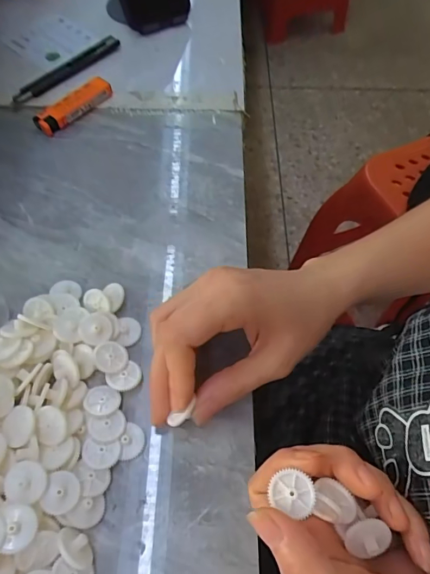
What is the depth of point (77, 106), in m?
0.40
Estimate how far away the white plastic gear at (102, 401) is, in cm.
25.9
